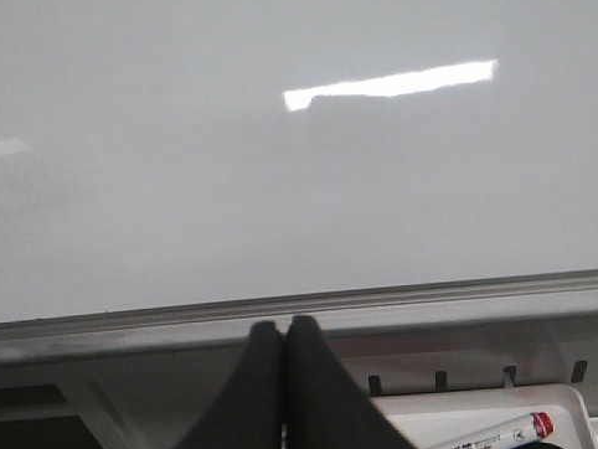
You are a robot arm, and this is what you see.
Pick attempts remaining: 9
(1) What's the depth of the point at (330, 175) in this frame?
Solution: 0.270 meters.
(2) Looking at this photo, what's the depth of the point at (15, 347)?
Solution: 0.297 meters.
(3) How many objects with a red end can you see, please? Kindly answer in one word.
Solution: One
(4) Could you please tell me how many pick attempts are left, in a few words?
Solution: 9 pick attempts
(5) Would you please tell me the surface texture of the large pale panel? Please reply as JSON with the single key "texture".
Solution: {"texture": "smooth and glossy"}
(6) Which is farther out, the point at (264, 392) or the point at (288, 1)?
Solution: The point at (288, 1).
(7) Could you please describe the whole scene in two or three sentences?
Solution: A large, pale, shiny surface fills most of the view, with a bright streak of reflected light near the top right and a metallic-looking edge along its bottom. Below it, at the lower right, a white tube with a red end lies on a light-coloured, tray-like area beside a dark rounded object. A dark, pointed gripper reaches in from the bottom of the view.
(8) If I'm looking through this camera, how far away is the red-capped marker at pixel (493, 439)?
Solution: 0.387 meters.
